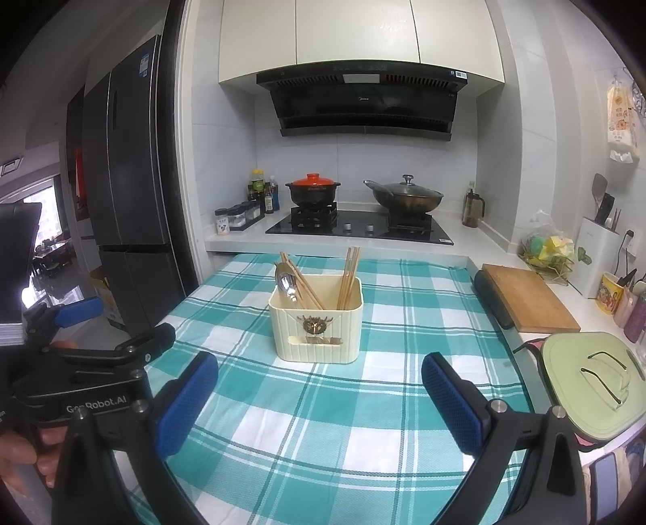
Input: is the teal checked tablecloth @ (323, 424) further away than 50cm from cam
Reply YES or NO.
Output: NO
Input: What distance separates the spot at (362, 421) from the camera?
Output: It's about 33.3cm away.
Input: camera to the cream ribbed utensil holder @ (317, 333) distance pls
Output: Estimated at 41.4cm.
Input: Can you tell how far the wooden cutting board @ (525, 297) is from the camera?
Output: It's roughly 45.7cm from the lens.
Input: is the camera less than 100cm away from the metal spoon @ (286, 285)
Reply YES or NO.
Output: YES
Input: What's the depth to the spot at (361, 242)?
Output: Approximately 85.9cm.
